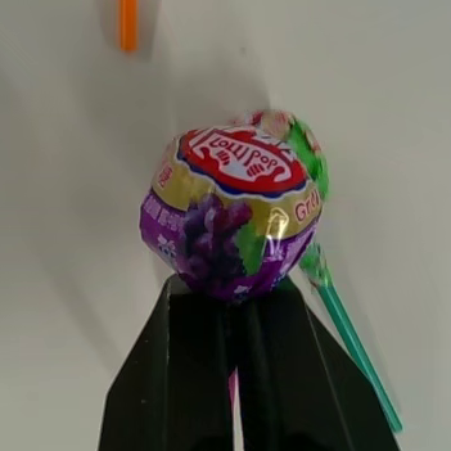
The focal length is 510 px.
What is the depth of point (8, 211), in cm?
11.8
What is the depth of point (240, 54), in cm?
11.8
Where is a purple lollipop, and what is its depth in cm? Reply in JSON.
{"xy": [234, 213], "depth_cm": 7.5}
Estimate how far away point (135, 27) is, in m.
0.114
